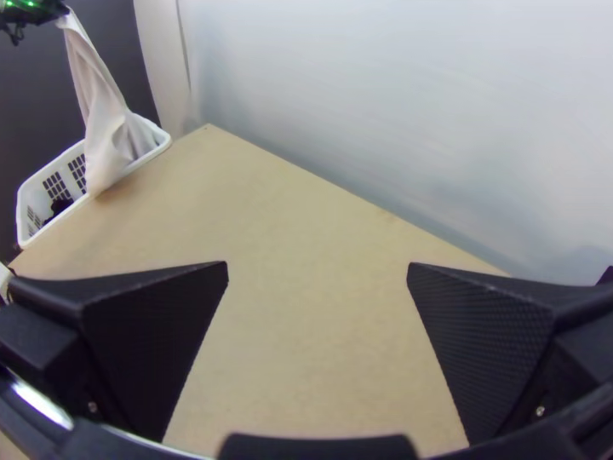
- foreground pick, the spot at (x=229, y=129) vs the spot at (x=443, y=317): spot at (x=443, y=317)
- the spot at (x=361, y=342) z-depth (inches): 15.3
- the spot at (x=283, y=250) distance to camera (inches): 19.6
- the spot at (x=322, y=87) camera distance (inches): 24.5
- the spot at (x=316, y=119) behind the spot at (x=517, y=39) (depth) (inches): 16.0
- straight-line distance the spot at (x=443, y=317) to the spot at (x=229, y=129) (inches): 41.2
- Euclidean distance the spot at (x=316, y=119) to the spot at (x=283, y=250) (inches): 14.7
